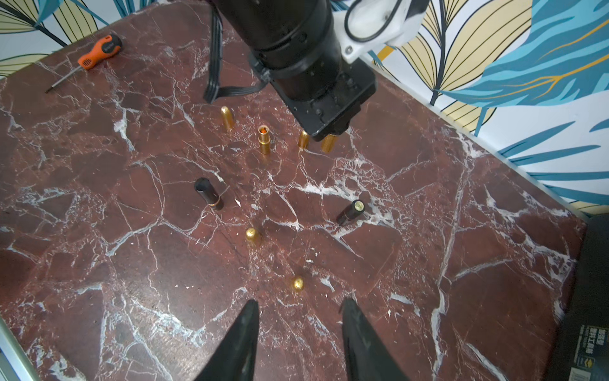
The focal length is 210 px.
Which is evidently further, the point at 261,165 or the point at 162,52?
the point at 162,52

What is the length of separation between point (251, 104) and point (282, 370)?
40.6 cm

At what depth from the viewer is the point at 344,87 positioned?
0.571 ft

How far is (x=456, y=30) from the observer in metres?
0.38

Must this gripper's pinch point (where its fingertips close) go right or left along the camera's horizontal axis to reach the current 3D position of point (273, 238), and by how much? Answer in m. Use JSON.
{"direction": "left", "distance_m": 0.040}

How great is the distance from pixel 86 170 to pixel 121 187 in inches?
2.55

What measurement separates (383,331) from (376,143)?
0.972 feet

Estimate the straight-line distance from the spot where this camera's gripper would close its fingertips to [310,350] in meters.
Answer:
0.25

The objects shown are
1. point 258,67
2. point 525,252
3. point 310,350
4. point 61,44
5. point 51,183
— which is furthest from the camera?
point 61,44

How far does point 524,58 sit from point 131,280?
681 millimetres

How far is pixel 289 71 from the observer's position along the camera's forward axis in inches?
5.94

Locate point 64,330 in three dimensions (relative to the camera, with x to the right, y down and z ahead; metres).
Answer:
(-0.299, 0.169, 0.272)

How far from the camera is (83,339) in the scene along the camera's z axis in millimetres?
271

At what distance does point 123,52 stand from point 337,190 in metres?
0.50

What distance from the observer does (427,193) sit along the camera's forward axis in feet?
1.28

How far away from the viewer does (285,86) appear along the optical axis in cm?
16.9

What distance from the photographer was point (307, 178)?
0.38 metres

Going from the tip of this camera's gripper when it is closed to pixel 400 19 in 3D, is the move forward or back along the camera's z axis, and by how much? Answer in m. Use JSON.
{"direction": "forward", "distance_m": 0.074}

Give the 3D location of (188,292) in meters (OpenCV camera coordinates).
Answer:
(-0.154, 0.137, 0.300)

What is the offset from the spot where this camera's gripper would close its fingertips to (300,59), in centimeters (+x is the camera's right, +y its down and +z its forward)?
(0.0, -13.1, 4.9)

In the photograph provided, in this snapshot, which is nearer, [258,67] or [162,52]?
[258,67]

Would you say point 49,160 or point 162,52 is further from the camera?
point 162,52

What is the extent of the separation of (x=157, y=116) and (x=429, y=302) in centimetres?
54.3

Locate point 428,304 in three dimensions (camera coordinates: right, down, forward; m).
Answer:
(0.197, 0.165, 0.325)

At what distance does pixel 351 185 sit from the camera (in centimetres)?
38.1

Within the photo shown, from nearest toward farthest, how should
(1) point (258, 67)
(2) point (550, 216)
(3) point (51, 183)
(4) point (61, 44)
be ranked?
(1) point (258, 67)
(3) point (51, 183)
(2) point (550, 216)
(4) point (61, 44)

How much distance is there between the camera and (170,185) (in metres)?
0.35
